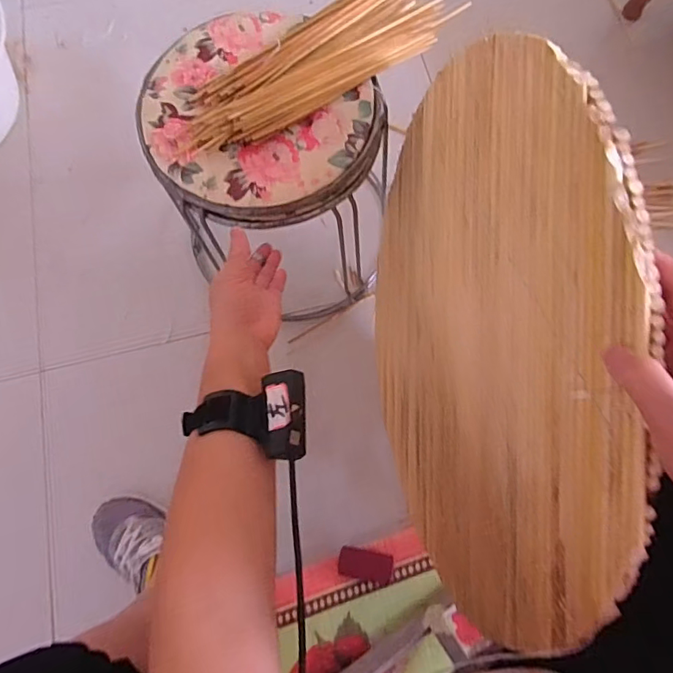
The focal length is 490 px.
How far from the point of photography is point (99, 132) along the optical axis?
0.95m

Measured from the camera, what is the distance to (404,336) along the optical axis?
677 mm

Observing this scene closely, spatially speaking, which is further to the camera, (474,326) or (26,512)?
(26,512)

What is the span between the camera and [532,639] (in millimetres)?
398

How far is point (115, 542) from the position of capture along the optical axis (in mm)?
734

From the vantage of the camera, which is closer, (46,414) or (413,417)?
(413,417)

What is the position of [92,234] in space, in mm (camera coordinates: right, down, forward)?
(-446, -192, 906)

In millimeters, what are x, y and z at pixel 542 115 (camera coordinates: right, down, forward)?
(149, -160, 331)

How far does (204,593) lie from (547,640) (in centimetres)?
25.3

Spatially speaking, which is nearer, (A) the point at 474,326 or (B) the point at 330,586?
(A) the point at 474,326

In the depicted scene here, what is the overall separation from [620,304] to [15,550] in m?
0.89

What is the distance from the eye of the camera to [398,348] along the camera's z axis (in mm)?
706

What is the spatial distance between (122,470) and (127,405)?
101 mm

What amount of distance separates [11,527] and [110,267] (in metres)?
0.43

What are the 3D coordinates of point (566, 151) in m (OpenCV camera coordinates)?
(0.154, -0.124, 0.308)

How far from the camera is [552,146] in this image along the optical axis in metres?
0.32

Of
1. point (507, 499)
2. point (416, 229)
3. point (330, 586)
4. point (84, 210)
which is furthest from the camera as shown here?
point (84, 210)

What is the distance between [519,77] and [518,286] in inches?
6.51

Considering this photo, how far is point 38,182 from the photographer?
92.3 cm

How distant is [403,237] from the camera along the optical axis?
67.4 centimetres

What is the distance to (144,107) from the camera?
0.57 metres

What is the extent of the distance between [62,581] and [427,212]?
0.75 m

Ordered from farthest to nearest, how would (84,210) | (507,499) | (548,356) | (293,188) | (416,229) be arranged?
(84,210) → (416,229) → (293,188) → (507,499) → (548,356)
